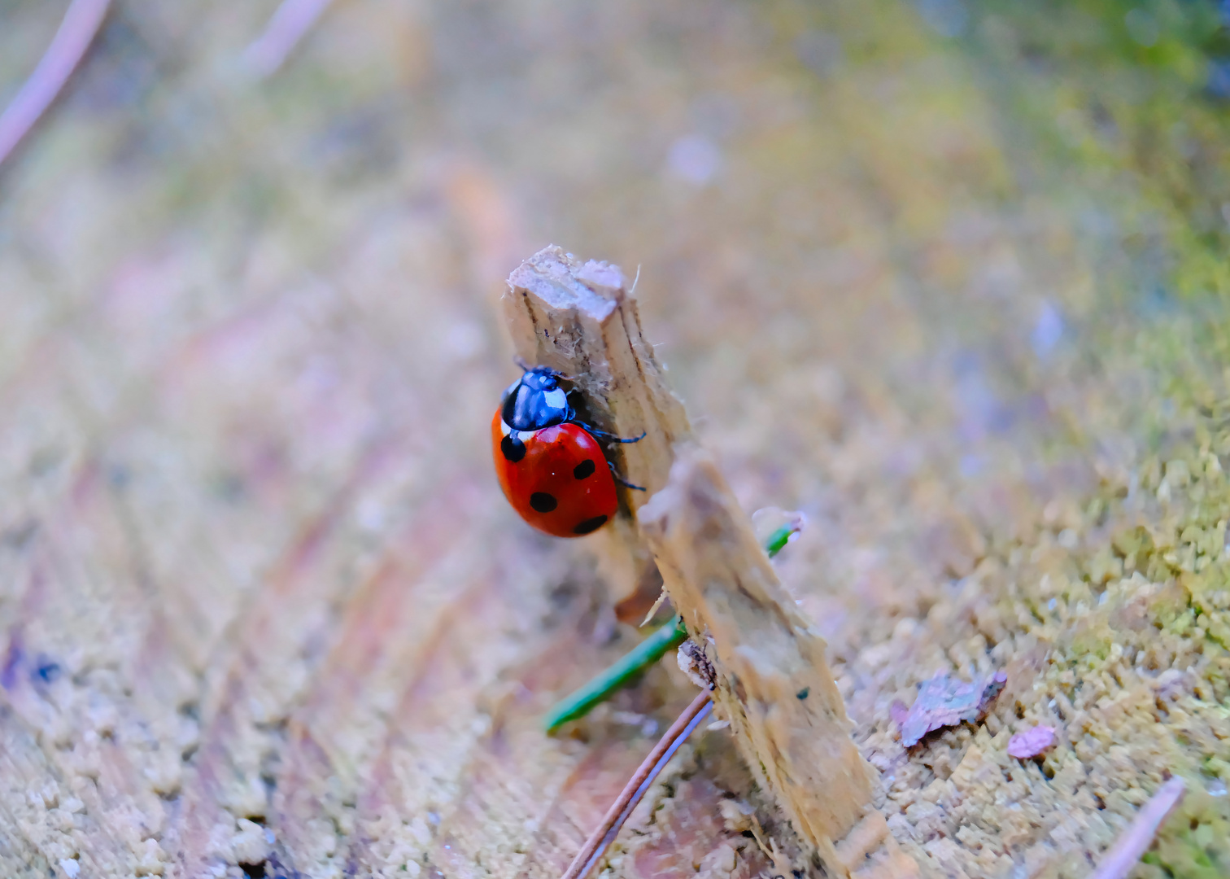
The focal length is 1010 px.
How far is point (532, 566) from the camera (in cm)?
5.0
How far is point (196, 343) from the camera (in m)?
0.060
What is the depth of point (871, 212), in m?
0.062
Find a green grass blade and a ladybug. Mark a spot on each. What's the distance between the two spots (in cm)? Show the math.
Green grass blade: at (637, 658), depth ~ 4.4 cm
Ladybug: at (552, 458), depth ~ 4.5 cm
Offset in the image plane ~ 0.9 cm
Depth offset = 4.5 - 4.4 = 0.1 cm
Straight-line distance = sqrt(offset in the image plane**2 + depth offset**2) = sqrt(0.9**2 + 0.1**2) = 0.9 cm
